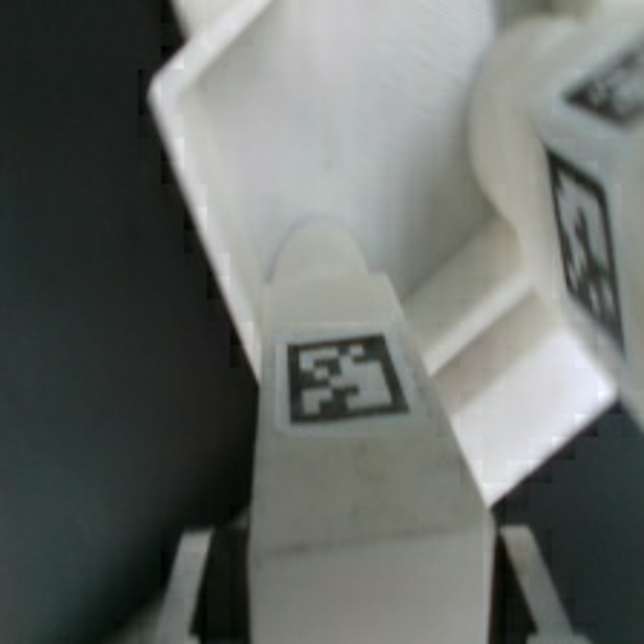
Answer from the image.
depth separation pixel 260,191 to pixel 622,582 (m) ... 0.037
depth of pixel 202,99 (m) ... 0.129
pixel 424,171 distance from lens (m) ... 0.136
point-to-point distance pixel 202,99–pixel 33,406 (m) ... 0.080
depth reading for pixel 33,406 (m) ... 0.147
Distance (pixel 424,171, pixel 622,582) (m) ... 0.121
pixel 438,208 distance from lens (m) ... 0.139
